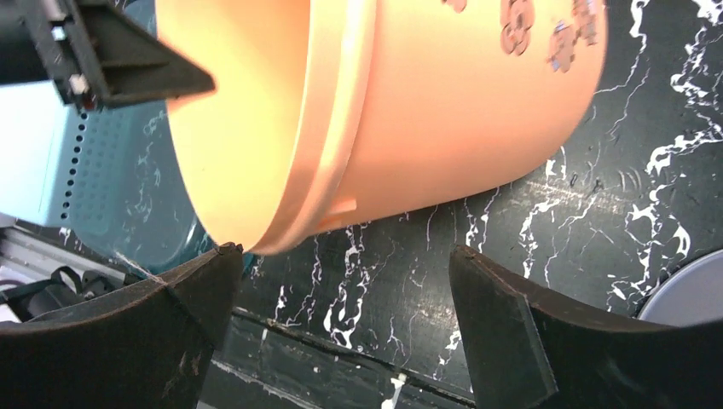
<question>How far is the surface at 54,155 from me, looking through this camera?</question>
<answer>About 46.4cm</answer>
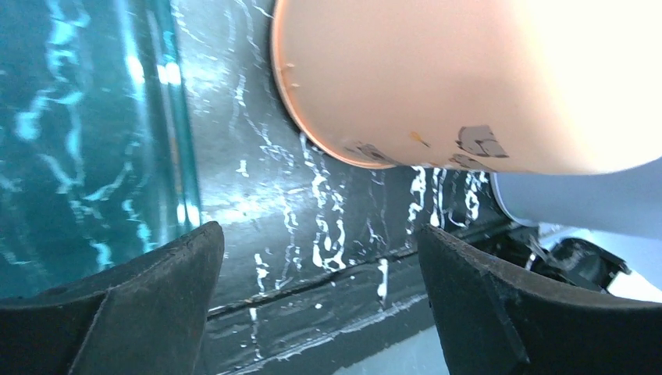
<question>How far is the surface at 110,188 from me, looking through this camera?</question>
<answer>About 27.0cm</answer>
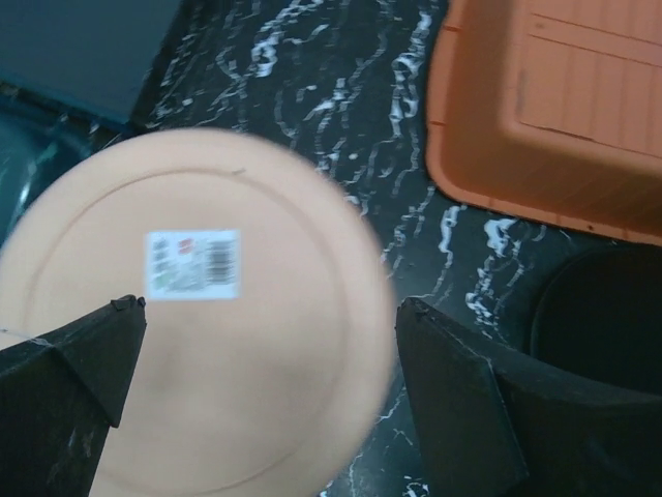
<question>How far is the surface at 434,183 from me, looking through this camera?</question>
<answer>About 49.0cm</answer>
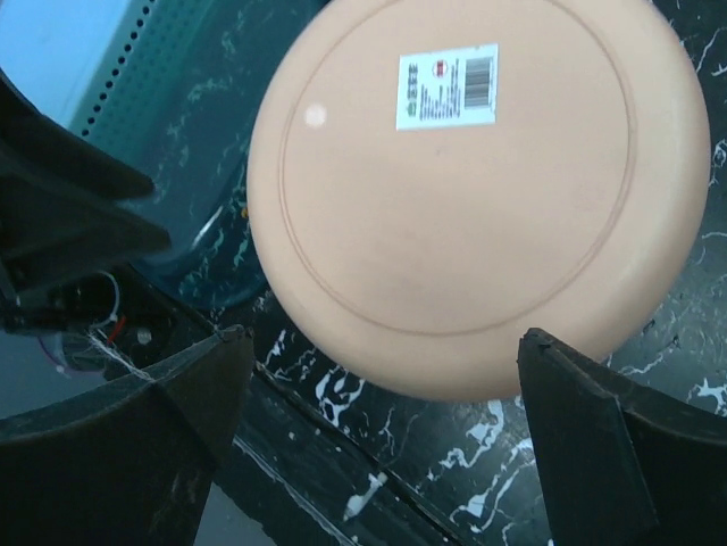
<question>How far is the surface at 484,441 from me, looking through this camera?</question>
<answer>About 41.6cm</answer>
